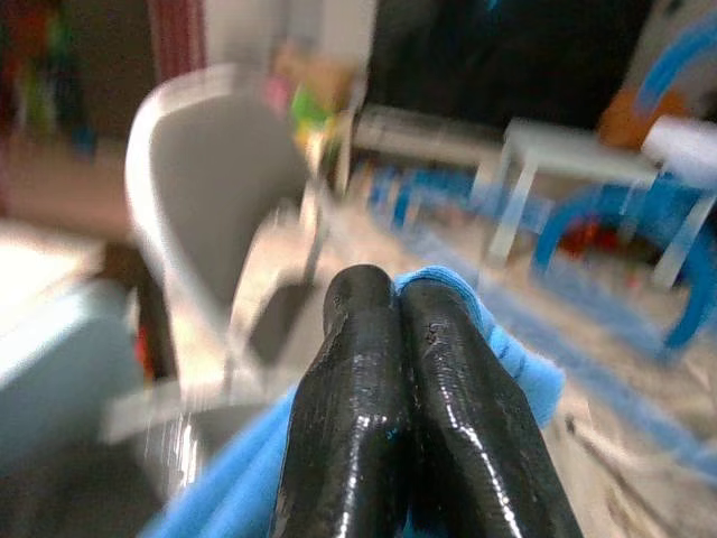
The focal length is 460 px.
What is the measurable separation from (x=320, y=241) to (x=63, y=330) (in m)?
0.584

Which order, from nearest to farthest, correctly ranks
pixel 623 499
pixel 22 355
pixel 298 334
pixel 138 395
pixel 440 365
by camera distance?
pixel 440 365
pixel 22 355
pixel 138 395
pixel 298 334
pixel 623 499

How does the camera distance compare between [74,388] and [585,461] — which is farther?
[585,461]

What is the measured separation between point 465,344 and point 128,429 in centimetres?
33.2

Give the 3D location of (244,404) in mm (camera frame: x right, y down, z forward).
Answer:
(-97, 116, 372)

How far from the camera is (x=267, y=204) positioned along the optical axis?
62.6cm

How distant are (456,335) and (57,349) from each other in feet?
1.148

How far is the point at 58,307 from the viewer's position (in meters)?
0.345

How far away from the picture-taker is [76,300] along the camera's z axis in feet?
1.171

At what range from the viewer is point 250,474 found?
0.280ft

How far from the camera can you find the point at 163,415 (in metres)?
0.338

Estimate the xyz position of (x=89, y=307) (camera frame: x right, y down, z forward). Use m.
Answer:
(-0.215, 0.034, 0.351)

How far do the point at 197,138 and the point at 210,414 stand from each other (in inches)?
12.07

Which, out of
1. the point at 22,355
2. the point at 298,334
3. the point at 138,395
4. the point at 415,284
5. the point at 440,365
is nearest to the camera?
the point at 440,365

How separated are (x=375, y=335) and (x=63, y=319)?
35.2cm

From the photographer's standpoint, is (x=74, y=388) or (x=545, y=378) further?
(x=74, y=388)

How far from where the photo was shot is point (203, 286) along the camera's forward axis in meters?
0.428

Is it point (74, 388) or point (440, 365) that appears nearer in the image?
point (440, 365)

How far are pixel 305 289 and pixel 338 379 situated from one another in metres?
0.792

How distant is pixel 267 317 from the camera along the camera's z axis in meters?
0.768

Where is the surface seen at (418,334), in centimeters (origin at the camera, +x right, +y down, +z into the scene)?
(0.9, 1.1, 7.2)

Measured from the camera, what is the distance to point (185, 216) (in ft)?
1.434

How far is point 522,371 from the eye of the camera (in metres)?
0.102
